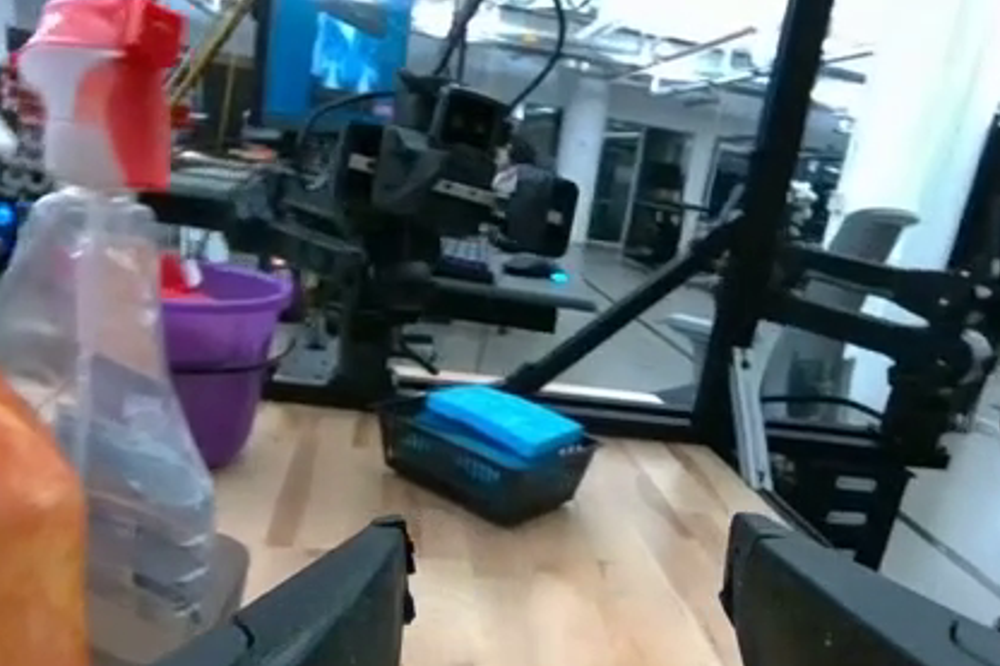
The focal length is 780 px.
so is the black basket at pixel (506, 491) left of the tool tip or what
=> Yes
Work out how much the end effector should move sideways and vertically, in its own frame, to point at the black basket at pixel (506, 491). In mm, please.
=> Shift 10 mm to the left and 183 mm down.
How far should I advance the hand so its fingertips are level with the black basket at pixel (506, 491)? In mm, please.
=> It's 398 mm.
